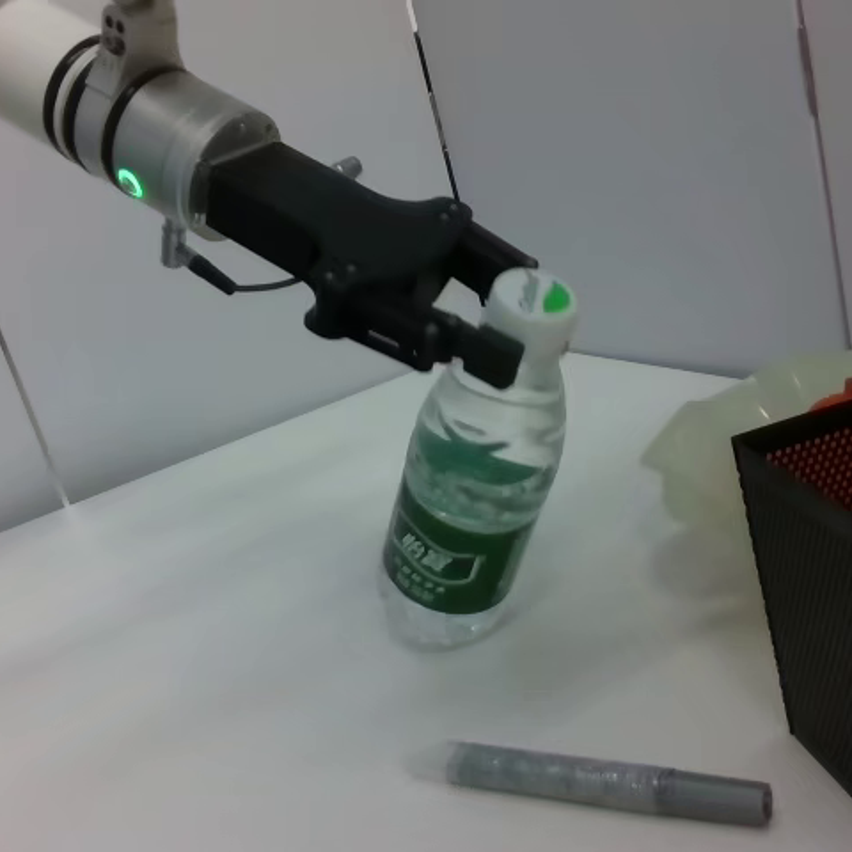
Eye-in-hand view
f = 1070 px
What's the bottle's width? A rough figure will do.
61 millimeters
